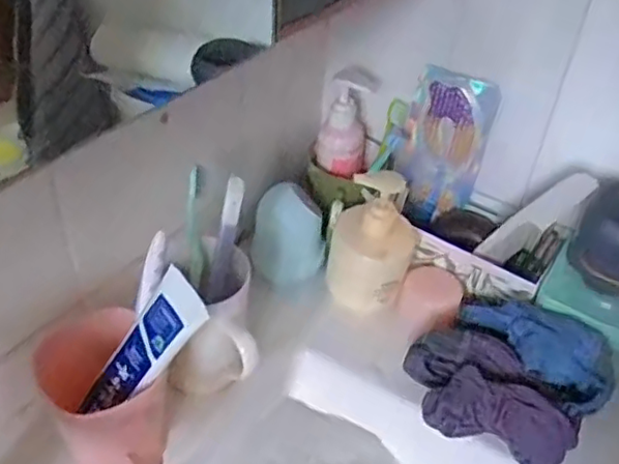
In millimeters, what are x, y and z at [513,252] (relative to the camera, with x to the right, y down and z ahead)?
(189, 19, 606)

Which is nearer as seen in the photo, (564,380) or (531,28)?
(564,380)

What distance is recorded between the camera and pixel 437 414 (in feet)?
1.707

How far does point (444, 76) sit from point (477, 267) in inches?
7.15

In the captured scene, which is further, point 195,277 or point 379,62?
point 379,62

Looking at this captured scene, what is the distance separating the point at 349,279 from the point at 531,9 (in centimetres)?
28.9

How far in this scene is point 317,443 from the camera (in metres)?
0.576

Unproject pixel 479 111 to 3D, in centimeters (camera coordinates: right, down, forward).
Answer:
(15.9, -11.3, 61.1)

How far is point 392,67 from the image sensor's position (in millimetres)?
687

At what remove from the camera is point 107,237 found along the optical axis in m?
0.656

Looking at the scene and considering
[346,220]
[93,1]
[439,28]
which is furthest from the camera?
[93,1]

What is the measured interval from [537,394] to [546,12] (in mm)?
328

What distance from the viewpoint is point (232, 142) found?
616 mm

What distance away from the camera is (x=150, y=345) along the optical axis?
1.419 feet

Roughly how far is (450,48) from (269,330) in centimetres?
33.5

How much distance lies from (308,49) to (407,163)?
0.514 ft

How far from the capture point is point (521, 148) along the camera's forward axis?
2.525ft

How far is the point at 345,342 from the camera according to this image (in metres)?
0.619

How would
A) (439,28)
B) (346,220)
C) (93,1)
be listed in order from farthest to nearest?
1. (93,1)
2. (439,28)
3. (346,220)

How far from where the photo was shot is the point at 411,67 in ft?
2.224

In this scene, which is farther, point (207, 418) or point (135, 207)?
point (135, 207)

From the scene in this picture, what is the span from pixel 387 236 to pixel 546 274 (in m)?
0.143

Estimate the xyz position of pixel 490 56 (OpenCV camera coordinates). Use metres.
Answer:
(0.182, -0.177, 0.659)
